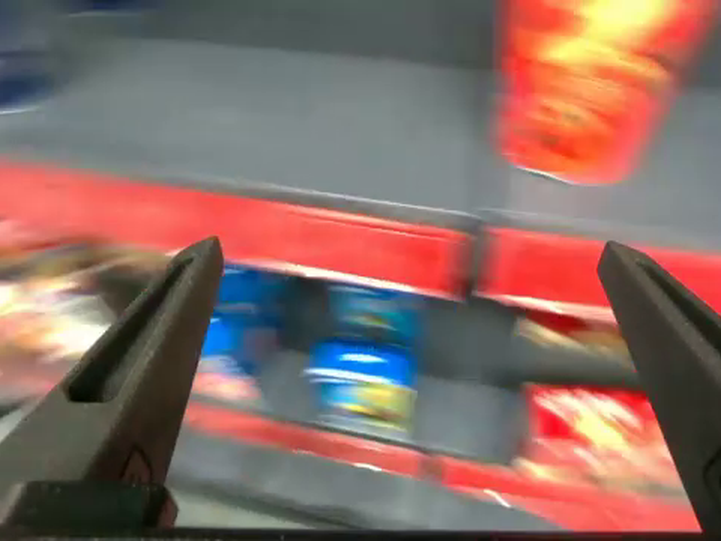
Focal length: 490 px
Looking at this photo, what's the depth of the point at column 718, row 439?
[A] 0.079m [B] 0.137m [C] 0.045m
[A] 0.079m

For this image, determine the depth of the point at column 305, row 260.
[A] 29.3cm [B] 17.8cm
[A] 29.3cm

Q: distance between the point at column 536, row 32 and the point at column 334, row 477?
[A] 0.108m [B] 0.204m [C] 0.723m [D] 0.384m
[C] 0.723m

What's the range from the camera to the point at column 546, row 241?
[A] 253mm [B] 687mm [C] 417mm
[A] 253mm

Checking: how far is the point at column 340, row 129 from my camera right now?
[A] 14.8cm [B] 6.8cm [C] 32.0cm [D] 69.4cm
[C] 32.0cm

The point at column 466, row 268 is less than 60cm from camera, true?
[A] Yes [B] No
[A] Yes

